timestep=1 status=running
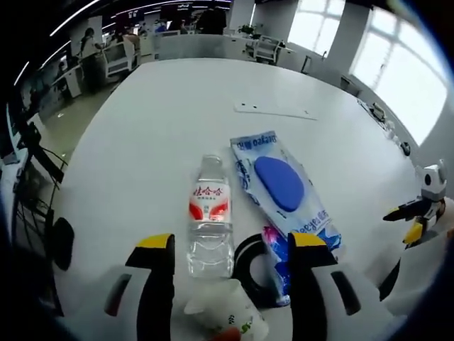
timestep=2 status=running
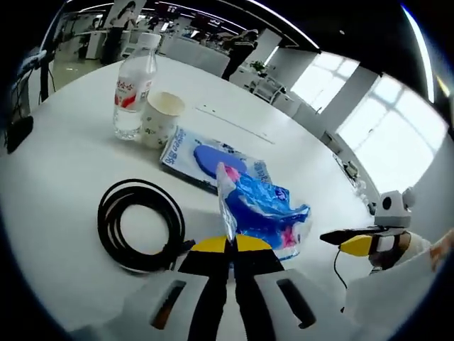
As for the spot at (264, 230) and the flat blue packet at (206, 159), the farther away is the flat blue packet at (206, 159).
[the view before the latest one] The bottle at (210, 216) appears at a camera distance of 15.5 cm.
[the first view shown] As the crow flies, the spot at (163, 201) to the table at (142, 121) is 22.3 cm.
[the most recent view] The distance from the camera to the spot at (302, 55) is 352.1 cm.
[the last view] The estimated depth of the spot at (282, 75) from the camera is 425.6 cm.
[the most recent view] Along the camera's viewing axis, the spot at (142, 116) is 20.0 cm out.
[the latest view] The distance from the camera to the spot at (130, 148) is 20.5 cm.
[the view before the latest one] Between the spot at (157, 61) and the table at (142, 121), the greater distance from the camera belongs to the spot at (157, 61).
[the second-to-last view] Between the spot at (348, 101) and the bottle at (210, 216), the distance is 117.6 cm.
